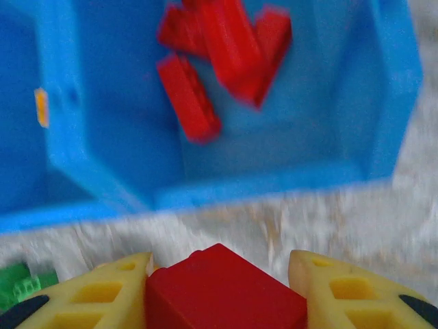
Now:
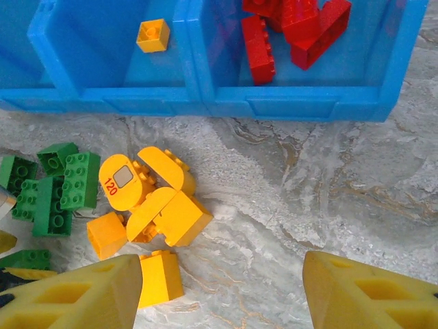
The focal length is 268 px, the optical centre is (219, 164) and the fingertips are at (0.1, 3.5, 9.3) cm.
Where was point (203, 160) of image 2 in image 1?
[172, 256]
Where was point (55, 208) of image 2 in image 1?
out of view
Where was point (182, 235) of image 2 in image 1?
out of view
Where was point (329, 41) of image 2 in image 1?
[275, 66]
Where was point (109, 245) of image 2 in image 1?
out of view
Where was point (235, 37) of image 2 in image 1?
[156, 95]
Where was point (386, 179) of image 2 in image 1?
[390, 241]
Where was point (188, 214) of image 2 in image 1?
out of view
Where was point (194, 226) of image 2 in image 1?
out of view
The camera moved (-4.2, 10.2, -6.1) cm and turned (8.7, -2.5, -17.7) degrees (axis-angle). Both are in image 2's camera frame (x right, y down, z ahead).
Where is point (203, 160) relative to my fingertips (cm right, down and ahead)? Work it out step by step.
In image 1: (172, 256)
Lens distortion: small
Corrected for the turn = (172, 256) rotated by (-8.7, 2.5, 17.7) degrees = (148, 284)
Parallax in y = 284 - 160 = 124 px
Pixels from centre = 284 - 164 = 120 px
Depth = (focal length * move down - pixels from centre * move ahead) / parallax = (268 * 10.2 - 120 * (-6.1)) / 124 = (2733.6 - (-732)) / 124 = 3465.6 / 124 = 27.9 cm
Right of the camera = (x - centre x) * depth / focal length = (203 - 219) * 27.9 / 268 = -1.7 cm
Down from the camera = (y - centre y) * depth / focal length = (160 - 164) * 27.9 / 268 = -0.4 cm
Offset = (right, down, depth) - fingertips = (-1.7, -0.4, 27.9) - (0.1, 3.5, 9.3) = (-1.8, -3.9, 18.6) cm
Would the fingertips close on that exact spot? no
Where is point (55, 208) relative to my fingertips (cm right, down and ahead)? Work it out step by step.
In image 1: out of view, so can't triangulate
Depth by eye ≈ 29.0 cm
Right of the camera ≈ -18.0 cm
Down from the camera ≈ 4.8 cm
Offset = (right, down, depth) - fingertips = (-18.0, 4.8, 29.0) - (0.1, 3.5, 9.3) = (-18.1, 1.3, 19.7) cm
Would the fingertips close on that exact spot? no
